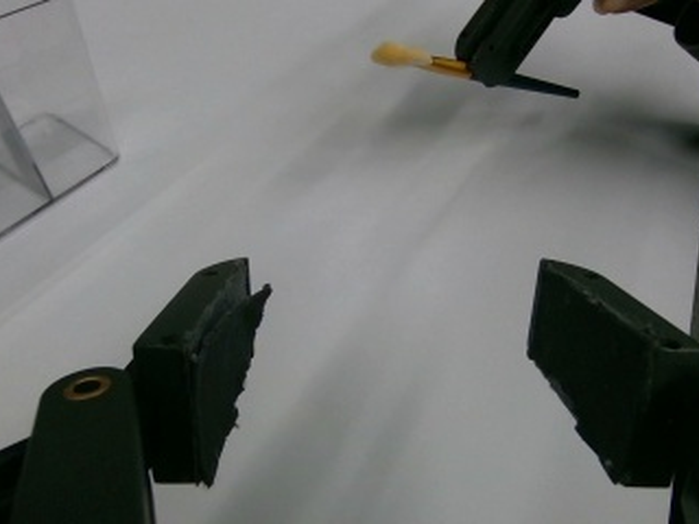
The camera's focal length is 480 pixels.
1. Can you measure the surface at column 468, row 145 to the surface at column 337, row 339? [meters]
Measured in 3D, the distance from the surface at column 468, row 145 to the surface at column 337, row 339 is 0.163 m.
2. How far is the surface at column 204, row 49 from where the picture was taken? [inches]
From the lens, the surface at column 204, row 49 is about 12.6 in away.
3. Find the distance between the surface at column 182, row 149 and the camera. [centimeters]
The distance from the camera to the surface at column 182, row 149 is 26.2 cm.
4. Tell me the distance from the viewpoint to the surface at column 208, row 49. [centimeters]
The camera sees the surface at column 208, row 49 at a depth of 32.1 cm.
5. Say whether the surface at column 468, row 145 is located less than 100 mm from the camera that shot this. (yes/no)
no
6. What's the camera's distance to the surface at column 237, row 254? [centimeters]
In this image, the depth of the surface at column 237, row 254 is roughly 22.6 cm.
